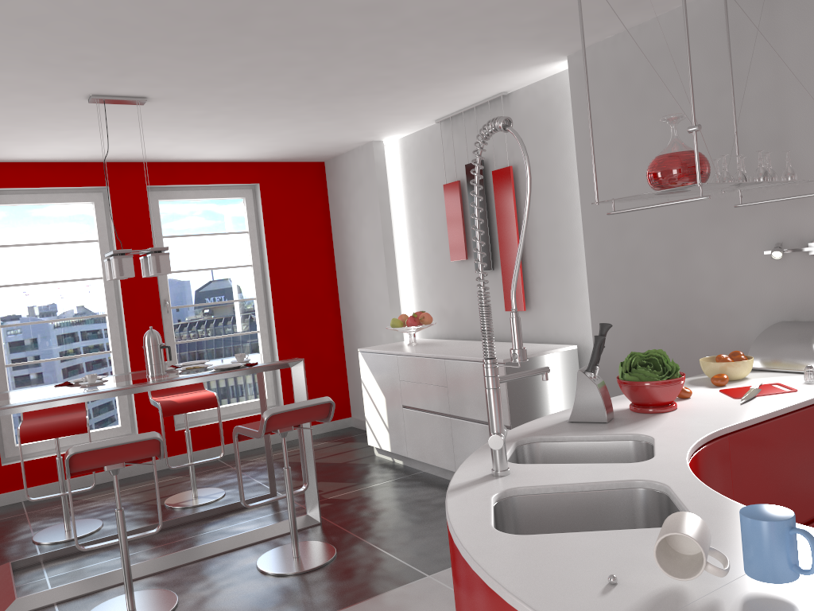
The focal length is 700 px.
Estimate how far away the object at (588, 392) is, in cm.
239.3
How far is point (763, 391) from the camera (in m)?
2.578
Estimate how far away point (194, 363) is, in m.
4.476
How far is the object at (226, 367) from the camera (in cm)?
407.6
